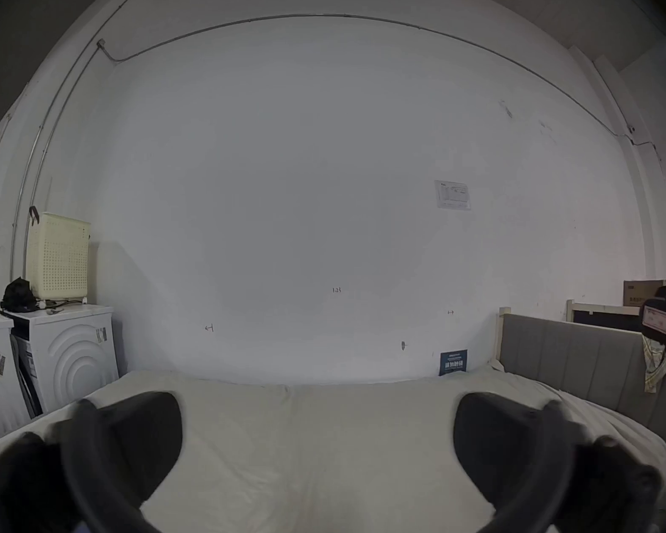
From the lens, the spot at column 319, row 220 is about 1164mm away.
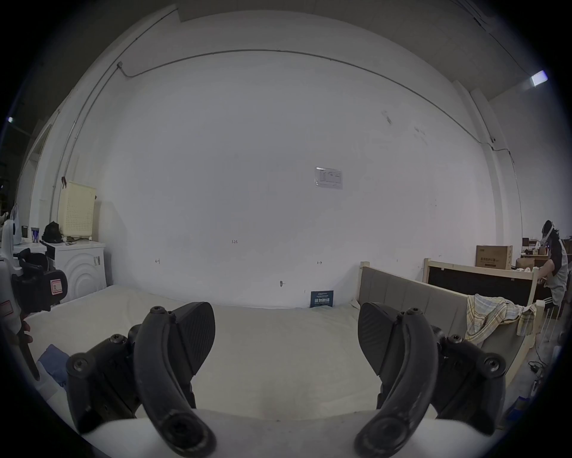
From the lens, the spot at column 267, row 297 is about 1149mm away.
